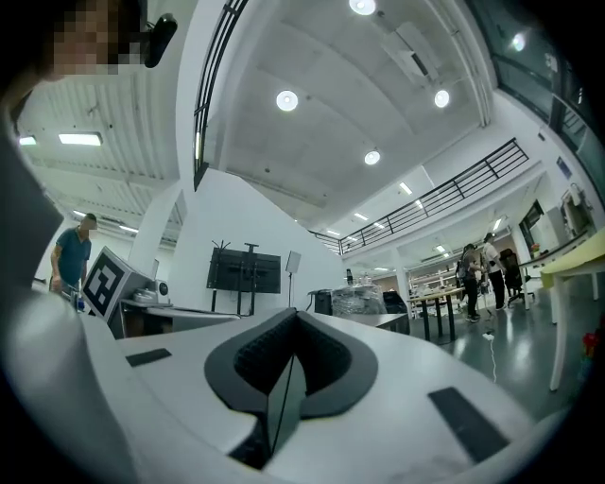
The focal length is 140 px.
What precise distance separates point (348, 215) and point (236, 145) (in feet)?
19.580

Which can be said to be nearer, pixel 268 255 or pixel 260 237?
pixel 268 255

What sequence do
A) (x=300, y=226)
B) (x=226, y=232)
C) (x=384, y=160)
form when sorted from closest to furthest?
1. (x=226, y=232)
2. (x=300, y=226)
3. (x=384, y=160)

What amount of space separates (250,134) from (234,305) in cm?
517.6

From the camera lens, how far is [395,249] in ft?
13.131

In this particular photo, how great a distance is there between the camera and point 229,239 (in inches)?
98.81

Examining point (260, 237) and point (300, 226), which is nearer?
point (260, 237)

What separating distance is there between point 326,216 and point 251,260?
5.996 metres

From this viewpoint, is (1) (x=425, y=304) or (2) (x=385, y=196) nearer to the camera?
(1) (x=425, y=304)

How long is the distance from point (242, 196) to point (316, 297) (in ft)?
8.514

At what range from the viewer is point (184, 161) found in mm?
1468

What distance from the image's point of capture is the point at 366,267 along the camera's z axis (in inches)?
230.43

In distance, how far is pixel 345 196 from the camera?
630.0 cm

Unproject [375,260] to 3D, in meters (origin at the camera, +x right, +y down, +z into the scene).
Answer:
(3.044, 0.835, 5.256)

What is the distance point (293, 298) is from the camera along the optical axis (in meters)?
2.744

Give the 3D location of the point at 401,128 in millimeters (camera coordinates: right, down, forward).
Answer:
(3379, -3695, 3405)

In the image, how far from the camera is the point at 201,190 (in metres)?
2.535

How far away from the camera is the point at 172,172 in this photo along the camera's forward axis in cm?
141.4

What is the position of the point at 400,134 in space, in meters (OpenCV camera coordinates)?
(3.437, -3.568, 3.600)

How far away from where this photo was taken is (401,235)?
12.608 feet

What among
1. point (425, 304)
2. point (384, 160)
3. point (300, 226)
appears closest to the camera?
point (425, 304)

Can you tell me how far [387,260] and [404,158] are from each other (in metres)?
4.003

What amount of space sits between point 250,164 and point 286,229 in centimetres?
377.9
